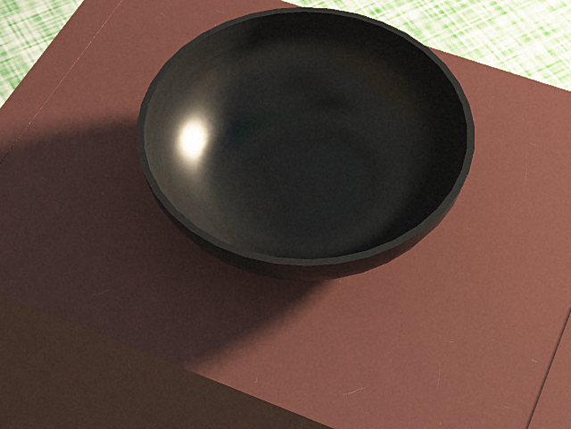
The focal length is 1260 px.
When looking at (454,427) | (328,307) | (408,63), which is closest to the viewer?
(454,427)

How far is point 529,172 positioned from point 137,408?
20.0 centimetres

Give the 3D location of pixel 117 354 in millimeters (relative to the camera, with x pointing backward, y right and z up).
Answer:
(-514, -68, -57)

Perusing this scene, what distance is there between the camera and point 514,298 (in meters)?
0.517

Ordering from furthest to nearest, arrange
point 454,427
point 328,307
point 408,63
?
point 408,63 → point 328,307 → point 454,427

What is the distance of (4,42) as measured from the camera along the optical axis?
1.202 metres

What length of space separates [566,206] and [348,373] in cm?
12.7

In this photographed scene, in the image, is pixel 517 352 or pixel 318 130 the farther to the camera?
pixel 318 130

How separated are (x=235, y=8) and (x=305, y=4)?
62.5 cm

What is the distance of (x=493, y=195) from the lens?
1.800ft

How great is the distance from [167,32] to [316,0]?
64.6cm

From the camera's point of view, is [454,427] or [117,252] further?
[117,252]

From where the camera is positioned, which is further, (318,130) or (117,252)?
(318,130)

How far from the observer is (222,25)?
550 millimetres

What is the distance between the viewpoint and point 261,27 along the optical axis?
0.558m

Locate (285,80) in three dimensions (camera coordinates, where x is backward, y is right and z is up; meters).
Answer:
(-0.569, 0.000, 0.060)

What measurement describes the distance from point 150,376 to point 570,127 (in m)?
0.219

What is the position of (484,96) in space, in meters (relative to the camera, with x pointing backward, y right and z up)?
(-0.583, 0.092, 0.055)

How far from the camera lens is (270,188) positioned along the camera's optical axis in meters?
0.546

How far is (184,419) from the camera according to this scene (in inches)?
21.06

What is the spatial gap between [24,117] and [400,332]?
0.200m

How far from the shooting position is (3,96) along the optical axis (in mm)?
1162

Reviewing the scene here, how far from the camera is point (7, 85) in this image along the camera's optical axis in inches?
46.05
